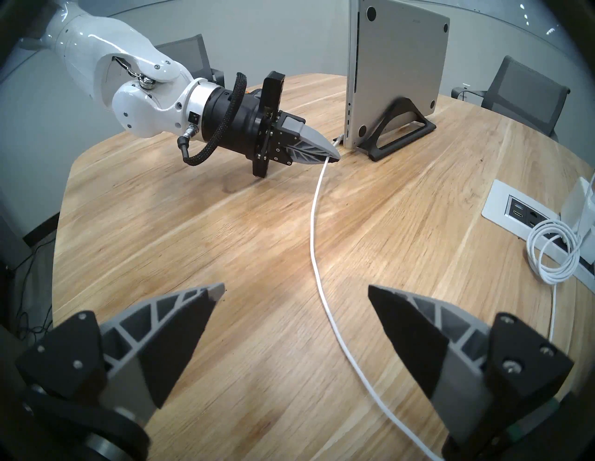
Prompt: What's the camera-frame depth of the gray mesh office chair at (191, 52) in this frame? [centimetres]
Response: about 135.0 centimeters

